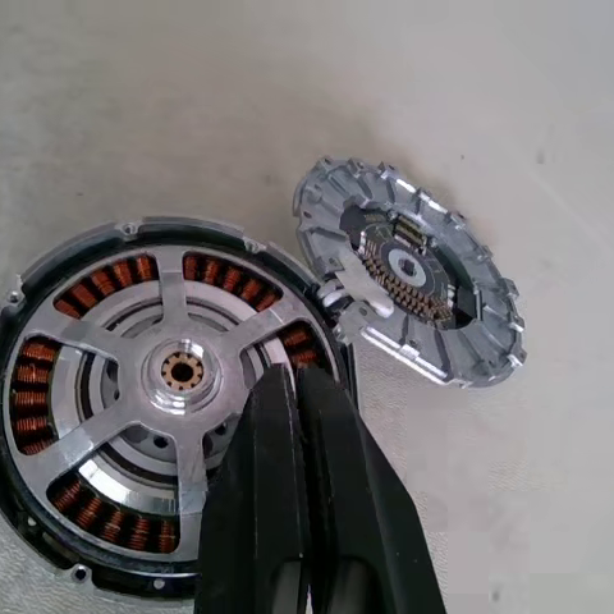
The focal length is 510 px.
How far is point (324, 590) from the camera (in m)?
0.062
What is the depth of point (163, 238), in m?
0.139
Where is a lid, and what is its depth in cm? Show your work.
Location: (412, 287)
Edge pixels: (294, 201), (521, 364)
Span in the image = sqrt((521 - 294)^2 + (364 - 201)^2) = 279 px
Actual span: about 8.9 cm
Distance from the camera = focal length * actual span / span in the image = 510 * 8.9 / 279 = 16.3 cm
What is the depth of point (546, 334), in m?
0.192
